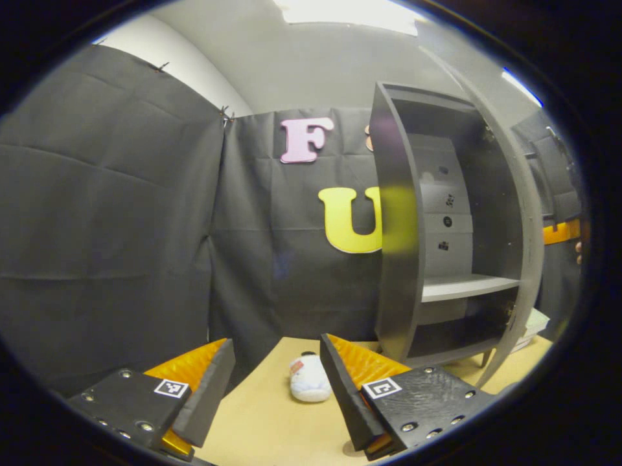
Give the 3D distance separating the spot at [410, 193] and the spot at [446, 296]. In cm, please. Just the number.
28
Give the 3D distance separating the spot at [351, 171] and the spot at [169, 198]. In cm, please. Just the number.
85
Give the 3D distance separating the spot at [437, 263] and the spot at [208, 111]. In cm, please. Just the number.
145
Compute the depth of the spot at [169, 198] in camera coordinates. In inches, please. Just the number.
28
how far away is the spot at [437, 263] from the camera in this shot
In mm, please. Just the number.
661
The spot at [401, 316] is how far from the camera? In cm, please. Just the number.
46
